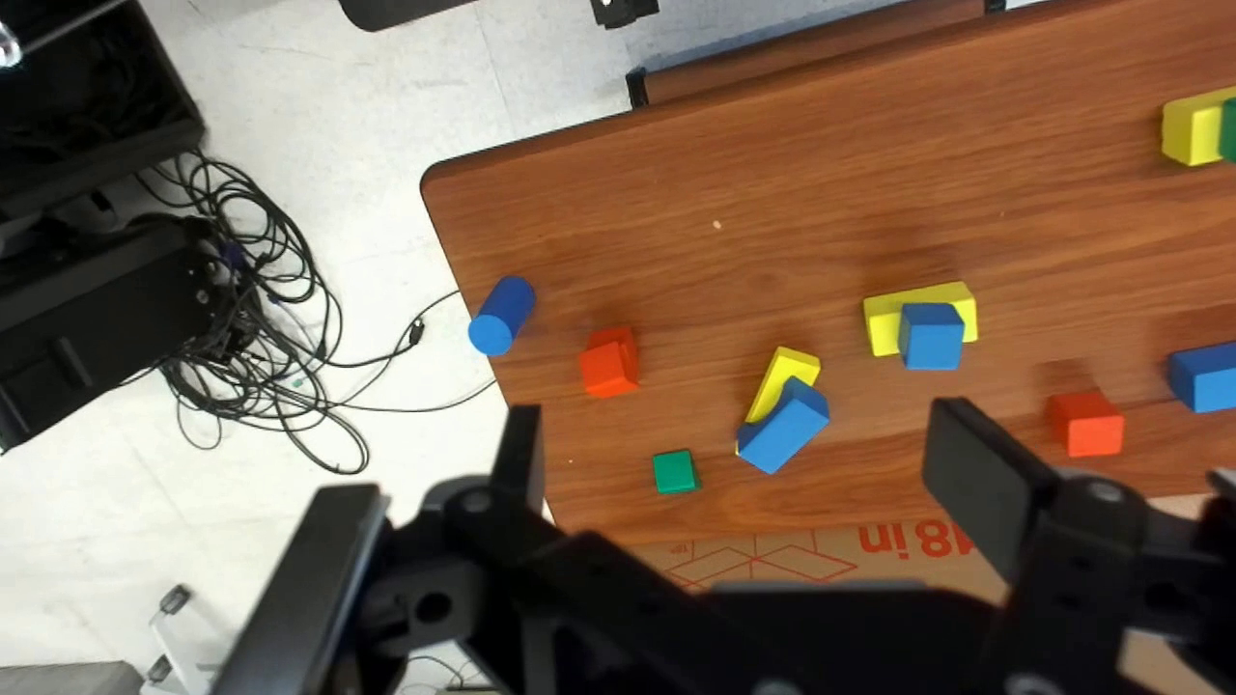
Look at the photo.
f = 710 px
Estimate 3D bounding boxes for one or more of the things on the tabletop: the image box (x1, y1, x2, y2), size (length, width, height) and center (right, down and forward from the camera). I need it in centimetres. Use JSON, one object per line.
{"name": "blue cylinder", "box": [468, 276, 535, 356], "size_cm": [3.2, 2.8, 6.4], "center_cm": [-7.5, -2.6, 47.5]}
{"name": "red cube", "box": [579, 327, 638, 398], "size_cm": [3.5, 2.8, 5.2], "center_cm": [-0.4, 0.7, 48.9]}
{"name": "yellow rectangular block", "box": [745, 347, 821, 423], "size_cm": [5.6, 3.2, 2.6], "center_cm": [11.5, 2.4, 49.3]}

